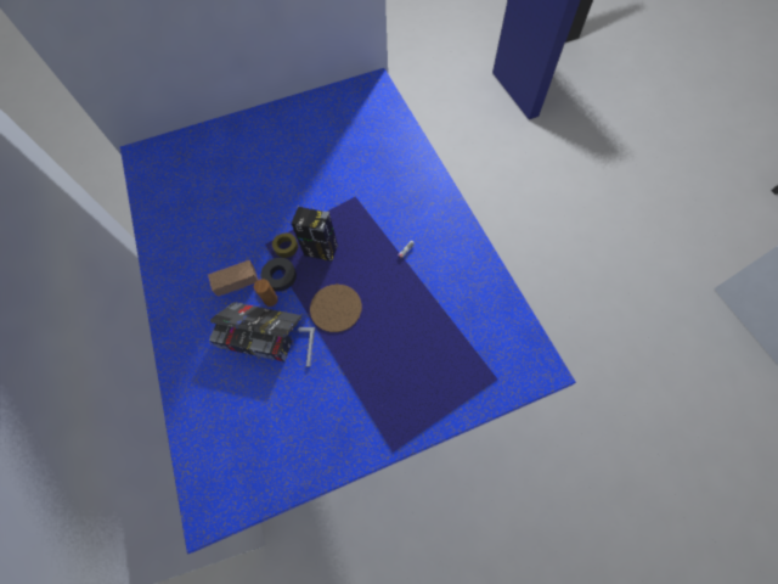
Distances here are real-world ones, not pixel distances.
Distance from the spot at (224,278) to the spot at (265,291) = 0.114 metres
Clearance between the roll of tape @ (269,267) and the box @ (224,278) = 0.010 metres
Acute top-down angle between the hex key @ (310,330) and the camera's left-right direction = 89 deg
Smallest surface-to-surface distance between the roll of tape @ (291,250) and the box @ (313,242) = 0.018 metres
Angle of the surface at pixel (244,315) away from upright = 48 deg
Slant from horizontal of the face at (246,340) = 1 deg
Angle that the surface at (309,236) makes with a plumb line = 0 deg
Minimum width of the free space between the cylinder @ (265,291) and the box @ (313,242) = 0.102 metres
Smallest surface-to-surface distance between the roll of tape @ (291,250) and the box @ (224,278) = 0.052 metres
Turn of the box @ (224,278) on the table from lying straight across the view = 22 deg
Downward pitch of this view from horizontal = 64 deg
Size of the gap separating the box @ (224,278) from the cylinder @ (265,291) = 0.037 metres
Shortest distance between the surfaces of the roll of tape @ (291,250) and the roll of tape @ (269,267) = 0.011 metres
